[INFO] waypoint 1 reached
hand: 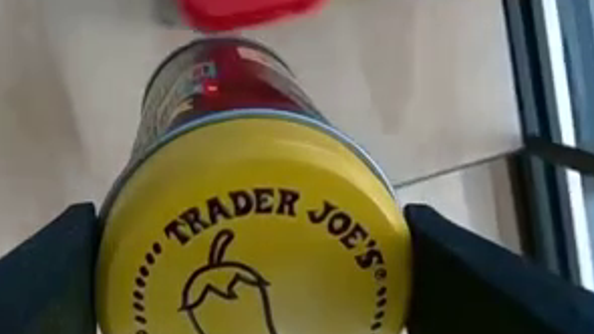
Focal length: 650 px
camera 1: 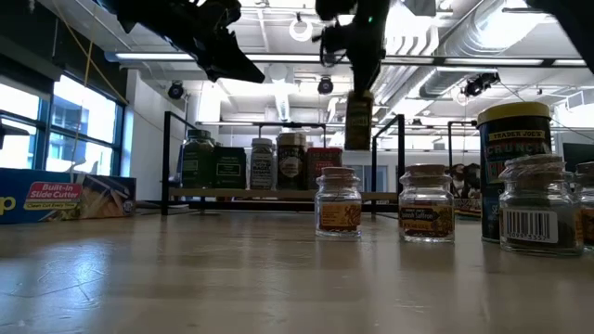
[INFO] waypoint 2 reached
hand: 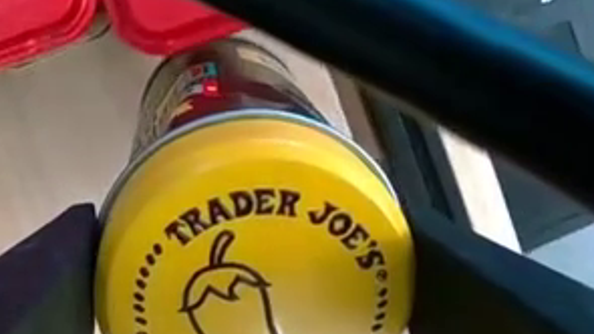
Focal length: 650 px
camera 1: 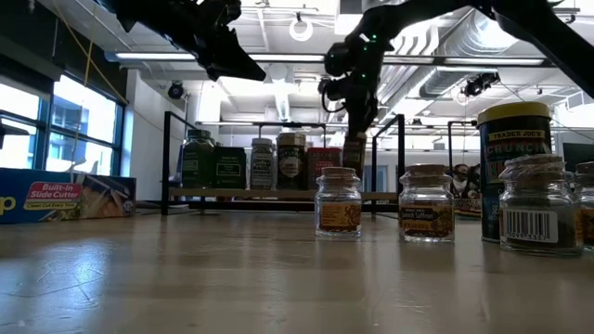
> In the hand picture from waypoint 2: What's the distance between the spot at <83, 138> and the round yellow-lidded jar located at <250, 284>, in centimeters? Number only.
14.0
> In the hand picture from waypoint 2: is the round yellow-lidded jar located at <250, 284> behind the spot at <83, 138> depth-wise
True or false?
False
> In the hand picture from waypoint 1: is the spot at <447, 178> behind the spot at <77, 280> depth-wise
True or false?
True
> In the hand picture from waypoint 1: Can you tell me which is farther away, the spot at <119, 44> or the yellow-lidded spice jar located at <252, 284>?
spot at <119, 44>
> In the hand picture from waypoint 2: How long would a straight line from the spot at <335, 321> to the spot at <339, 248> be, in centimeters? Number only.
1.2
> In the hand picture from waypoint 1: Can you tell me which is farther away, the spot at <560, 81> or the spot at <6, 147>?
spot at <560, 81>
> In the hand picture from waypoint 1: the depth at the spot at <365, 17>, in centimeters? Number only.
29.2
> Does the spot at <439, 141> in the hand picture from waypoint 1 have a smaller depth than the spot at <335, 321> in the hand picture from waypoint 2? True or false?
False
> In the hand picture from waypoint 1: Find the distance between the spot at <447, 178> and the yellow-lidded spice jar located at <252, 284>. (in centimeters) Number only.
29.0
